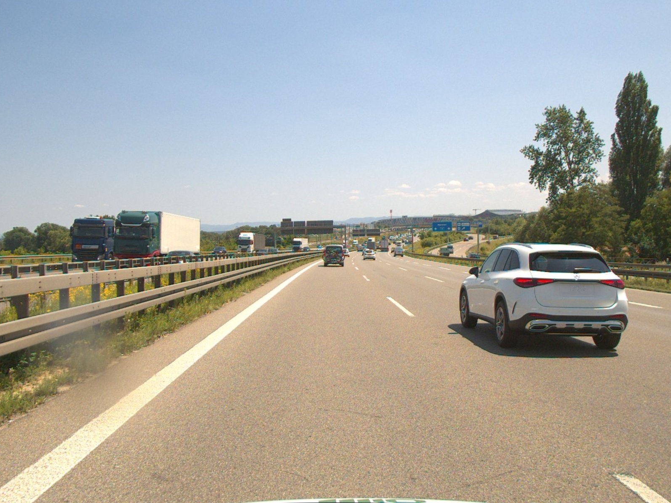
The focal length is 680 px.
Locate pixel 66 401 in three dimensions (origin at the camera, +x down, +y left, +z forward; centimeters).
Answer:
(143, 270, 682)

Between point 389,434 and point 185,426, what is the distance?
5.77ft

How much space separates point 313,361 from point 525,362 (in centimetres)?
296

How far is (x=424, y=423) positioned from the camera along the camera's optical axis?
19.9ft

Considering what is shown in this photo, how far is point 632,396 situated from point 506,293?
378 centimetres

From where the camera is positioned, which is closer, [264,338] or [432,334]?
[264,338]

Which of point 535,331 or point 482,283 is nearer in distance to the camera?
point 535,331

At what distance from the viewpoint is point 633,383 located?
26.0 feet

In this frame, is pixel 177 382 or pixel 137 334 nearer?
pixel 177 382

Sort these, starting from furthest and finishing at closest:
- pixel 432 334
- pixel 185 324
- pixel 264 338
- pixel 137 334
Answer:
1. pixel 185 324
2. pixel 432 334
3. pixel 264 338
4. pixel 137 334

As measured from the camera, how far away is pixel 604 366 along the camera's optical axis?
9213 millimetres

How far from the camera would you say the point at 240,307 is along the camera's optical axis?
694 inches

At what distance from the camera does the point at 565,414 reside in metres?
6.44

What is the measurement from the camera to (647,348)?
31.3 ft

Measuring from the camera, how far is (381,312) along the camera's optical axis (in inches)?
651

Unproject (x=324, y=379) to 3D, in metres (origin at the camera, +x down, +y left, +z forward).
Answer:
(1.45, 0.13, 8.01)

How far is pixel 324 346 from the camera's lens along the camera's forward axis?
10.7 meters

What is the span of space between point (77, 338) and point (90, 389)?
3116mm

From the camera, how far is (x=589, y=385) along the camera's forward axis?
7.84 metres

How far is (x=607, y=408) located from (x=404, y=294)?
1679 centimetres

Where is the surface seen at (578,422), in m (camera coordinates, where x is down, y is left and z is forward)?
(1.48, -2.20, 6.14)

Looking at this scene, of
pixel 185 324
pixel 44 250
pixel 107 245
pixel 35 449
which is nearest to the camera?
pixel 35 449

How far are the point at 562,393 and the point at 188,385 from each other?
411 cm
